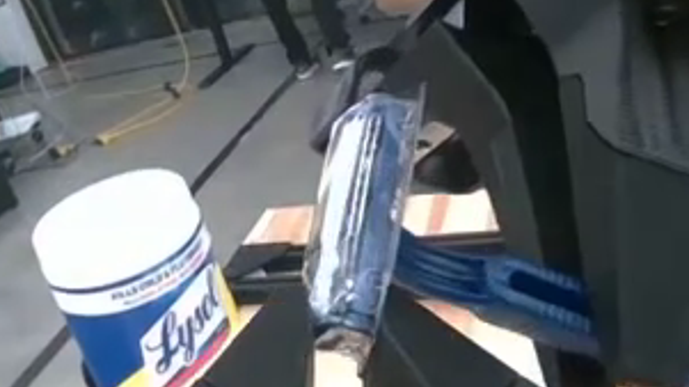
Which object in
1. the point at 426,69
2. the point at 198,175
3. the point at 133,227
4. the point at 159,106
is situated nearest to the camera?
the point at 426,69

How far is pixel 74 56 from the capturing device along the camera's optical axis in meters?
5.617

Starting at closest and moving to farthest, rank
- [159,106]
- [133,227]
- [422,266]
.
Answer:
[422,266] < [133,227] < [159,106]

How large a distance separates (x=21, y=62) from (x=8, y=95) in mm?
275

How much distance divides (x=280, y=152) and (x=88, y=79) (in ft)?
8.994

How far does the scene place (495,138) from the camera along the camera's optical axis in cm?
15.2

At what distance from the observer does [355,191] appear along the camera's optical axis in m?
0.106

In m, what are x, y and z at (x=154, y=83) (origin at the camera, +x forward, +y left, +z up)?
(5.128, 1.349, 0.778)

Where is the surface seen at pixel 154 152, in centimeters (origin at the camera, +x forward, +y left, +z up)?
(396.9, 104.2, 22.5)

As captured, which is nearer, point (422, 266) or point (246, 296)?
point (422, 266)

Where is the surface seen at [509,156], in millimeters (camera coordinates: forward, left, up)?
(147, -31, 7)

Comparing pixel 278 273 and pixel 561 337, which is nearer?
pixel 561 337

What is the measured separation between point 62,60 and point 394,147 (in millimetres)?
6046

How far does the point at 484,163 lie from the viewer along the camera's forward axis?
156 millimetres

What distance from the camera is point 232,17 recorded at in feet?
17.697

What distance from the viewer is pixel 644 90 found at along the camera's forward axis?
0.414 feet

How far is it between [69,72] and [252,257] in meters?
5.399

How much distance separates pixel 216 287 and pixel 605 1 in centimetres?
39.8

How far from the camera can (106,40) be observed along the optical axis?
5529 mm

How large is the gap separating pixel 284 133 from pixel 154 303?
327.0 centimetres

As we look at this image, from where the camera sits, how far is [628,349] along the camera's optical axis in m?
0.118

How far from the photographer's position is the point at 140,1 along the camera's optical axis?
210.78 inches

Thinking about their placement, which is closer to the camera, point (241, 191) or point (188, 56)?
point (241, 191)
